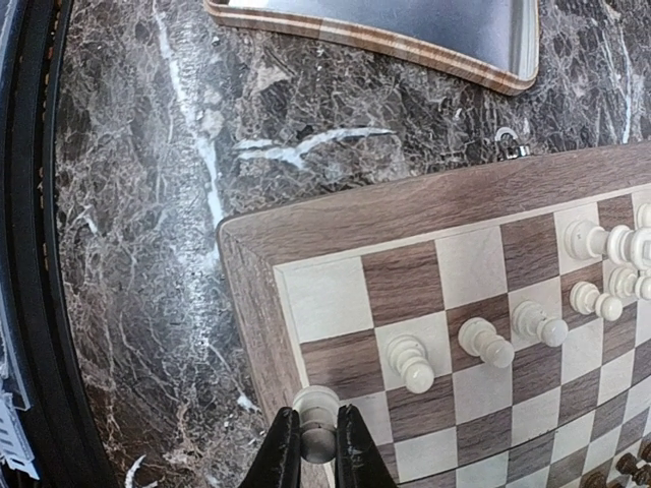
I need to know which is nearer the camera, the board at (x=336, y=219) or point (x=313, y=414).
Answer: Point (x=313, y=414).
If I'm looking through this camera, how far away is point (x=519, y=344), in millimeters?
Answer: 137 millimeters.
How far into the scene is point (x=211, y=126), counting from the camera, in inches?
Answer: 6.0 inches.
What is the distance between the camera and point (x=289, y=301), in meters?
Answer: 0.135 meters.
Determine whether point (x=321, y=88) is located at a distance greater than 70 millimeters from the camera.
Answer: Yes.
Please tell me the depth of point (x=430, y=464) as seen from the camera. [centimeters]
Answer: 14.2 centimeters.
